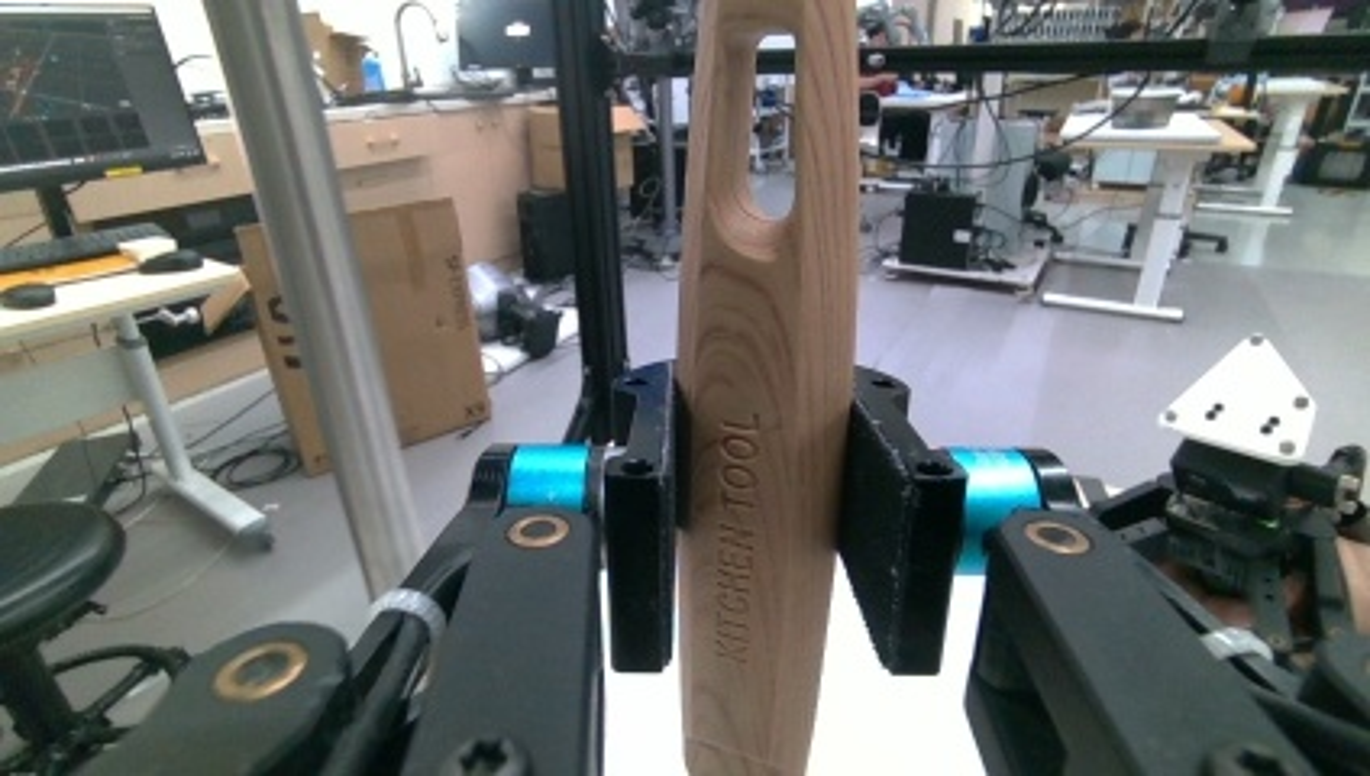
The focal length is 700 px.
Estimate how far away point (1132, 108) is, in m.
2.801
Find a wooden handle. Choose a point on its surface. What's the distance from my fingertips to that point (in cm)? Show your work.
Where the fingertips would meet: at (745, 434), depth ≈ 11.4 cm
Wooden handle: at (767, 269), depth ≈ 8.4 cm
Ahead = object depth - fingertip depth = 8.4 - 11.4 = -3.0 cm
Right of the fingertips ≈ 0.0 cm
Down from the fingertips ≈ -2.1 cm
Total distance = √(ahead² + right² + down²) = √((-3.0)² + 0.0² + (-2.1)²) = 3.7 cm
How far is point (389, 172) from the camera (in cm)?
268.4
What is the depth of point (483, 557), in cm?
6.6
